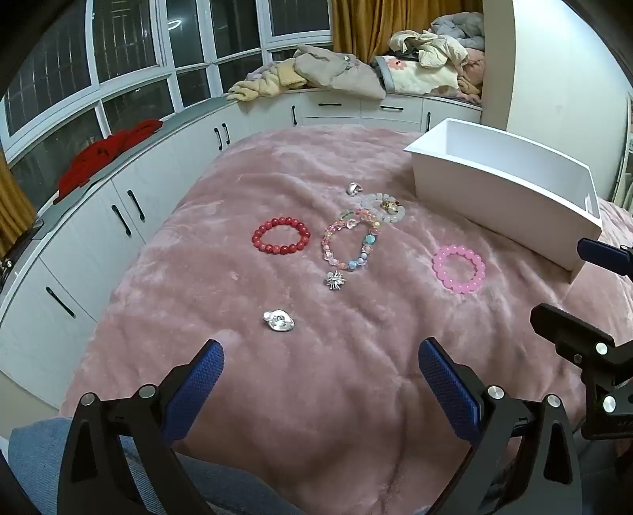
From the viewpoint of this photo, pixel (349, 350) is 20.5 centimetres away.
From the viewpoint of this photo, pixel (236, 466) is 14.1 centimetres away.
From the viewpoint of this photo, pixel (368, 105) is 112.0 centimetres away.
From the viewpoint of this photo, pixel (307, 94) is 112.5 centimetres away.
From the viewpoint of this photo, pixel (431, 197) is 33.1 centimetres away.
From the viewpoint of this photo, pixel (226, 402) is 17.5 centimetres away.
